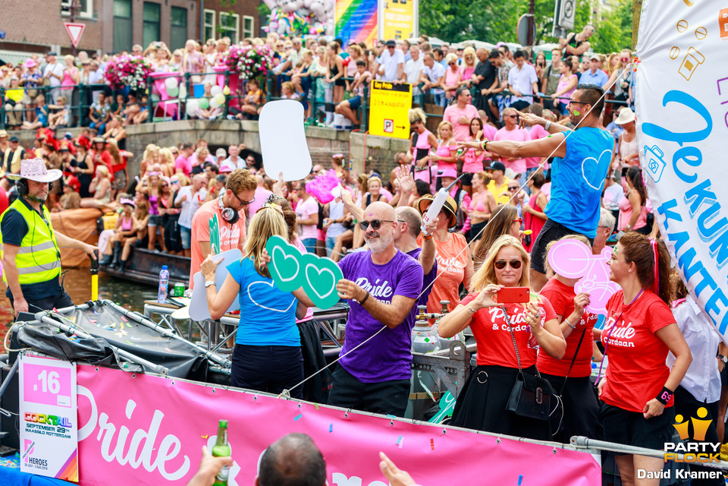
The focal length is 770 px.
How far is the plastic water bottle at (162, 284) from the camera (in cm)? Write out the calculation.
Endpoints: (165, 265), (162, 303)
Actual size ≈ 37.2 cm
Size in the image = sqrt((165 - 162)^2 + (303 - 265)^2) = 38 px
Distance from the camera = focal length * actual size / size in the image = 770 * 37.2 / 38 = 753.8 cm
